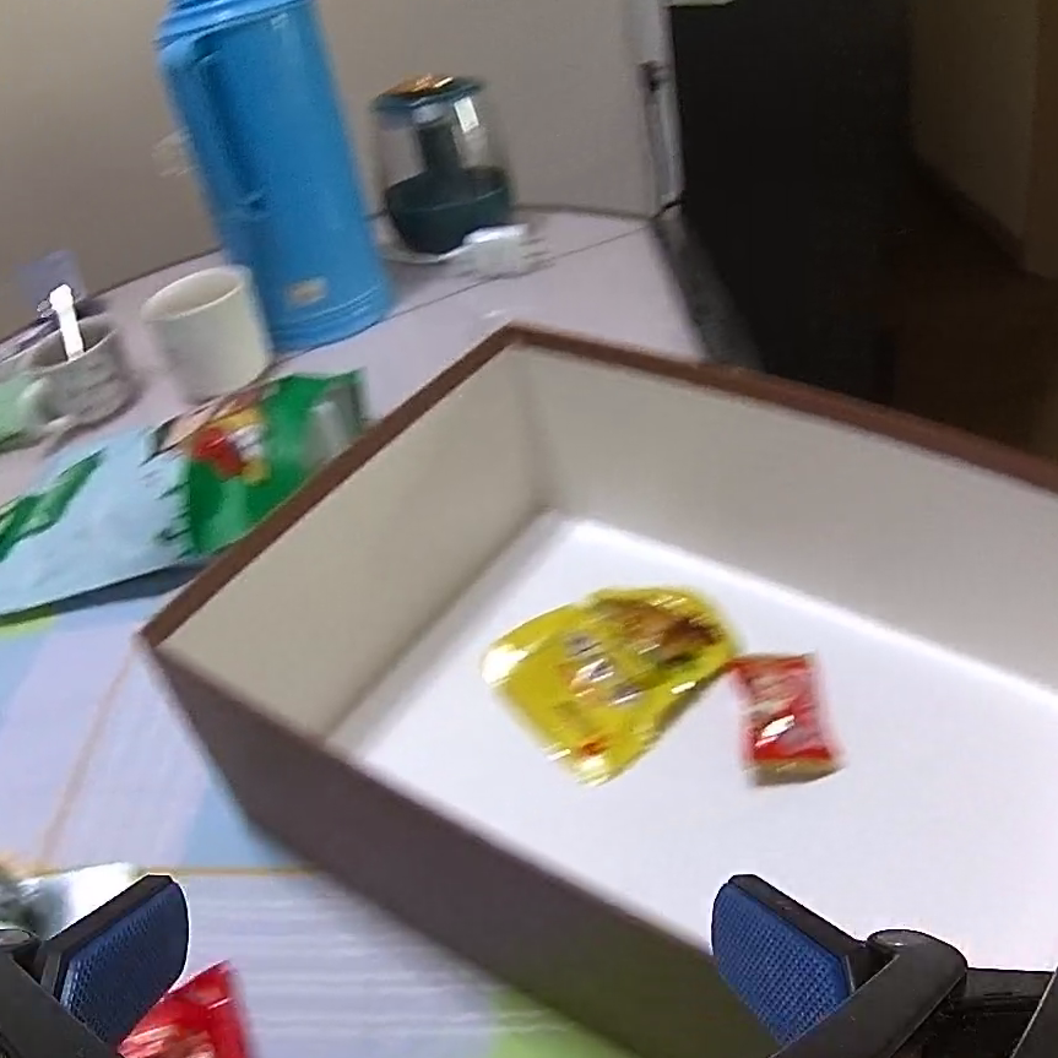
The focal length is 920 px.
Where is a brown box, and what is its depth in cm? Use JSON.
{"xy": [395, 834], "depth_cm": 28.0}
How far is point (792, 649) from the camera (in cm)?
41.2
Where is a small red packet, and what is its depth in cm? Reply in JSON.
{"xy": [781, 717], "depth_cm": 37.1}
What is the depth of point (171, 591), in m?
0.523
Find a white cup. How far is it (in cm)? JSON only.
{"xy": [206, 327], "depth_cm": 63.7}
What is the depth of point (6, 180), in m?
1.204
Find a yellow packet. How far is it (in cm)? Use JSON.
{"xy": [609, 683], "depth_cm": 40.4}
